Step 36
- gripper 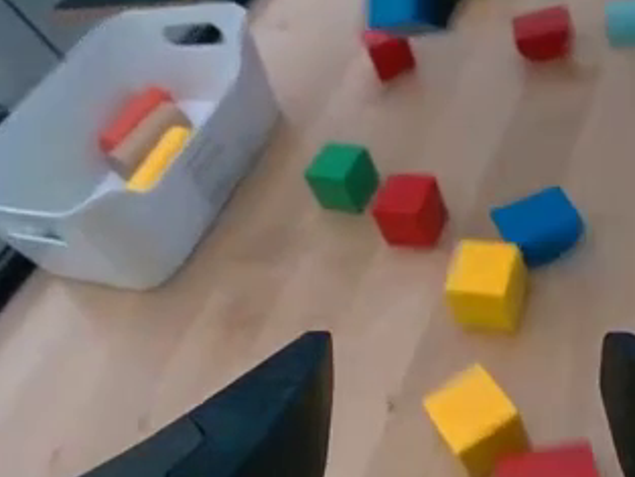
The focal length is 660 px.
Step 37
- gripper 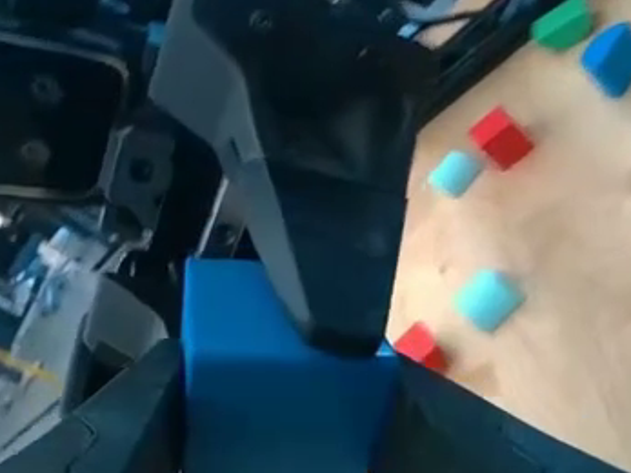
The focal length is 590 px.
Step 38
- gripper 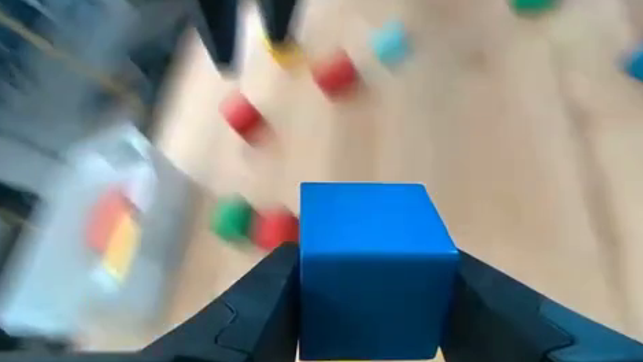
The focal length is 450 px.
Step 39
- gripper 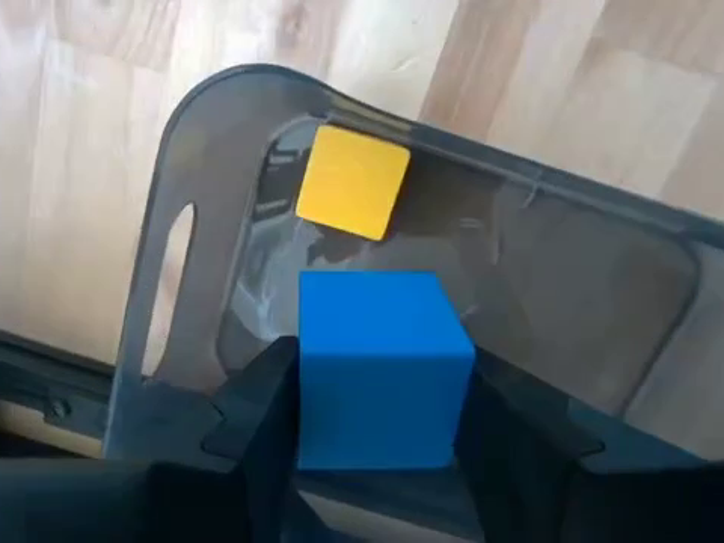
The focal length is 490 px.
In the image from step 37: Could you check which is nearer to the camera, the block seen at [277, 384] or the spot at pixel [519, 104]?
The block seen at [277, 384].

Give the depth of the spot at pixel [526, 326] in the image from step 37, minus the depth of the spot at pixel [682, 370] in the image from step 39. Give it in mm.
148 mm.

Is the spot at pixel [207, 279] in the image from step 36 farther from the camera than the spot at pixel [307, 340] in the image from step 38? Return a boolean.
True

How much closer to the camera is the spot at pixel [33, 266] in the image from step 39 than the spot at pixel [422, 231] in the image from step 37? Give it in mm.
290 mm.

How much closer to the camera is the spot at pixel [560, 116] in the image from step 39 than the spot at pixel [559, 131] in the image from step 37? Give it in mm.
259 mm.

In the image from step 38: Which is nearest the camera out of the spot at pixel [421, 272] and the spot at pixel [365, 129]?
The spot at pixel [421, 272].

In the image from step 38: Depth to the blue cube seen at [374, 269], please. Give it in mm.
Roughly 85 mm.

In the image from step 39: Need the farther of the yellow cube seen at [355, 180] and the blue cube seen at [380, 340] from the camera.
The yellow cube.

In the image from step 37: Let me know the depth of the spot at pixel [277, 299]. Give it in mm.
Roughly 99 mm.

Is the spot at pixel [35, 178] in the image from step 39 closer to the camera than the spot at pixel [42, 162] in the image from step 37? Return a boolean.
False

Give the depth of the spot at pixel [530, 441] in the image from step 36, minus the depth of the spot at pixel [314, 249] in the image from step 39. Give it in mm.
73 mm.

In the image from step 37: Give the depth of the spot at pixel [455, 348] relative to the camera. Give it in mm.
Roughly 391 mm.

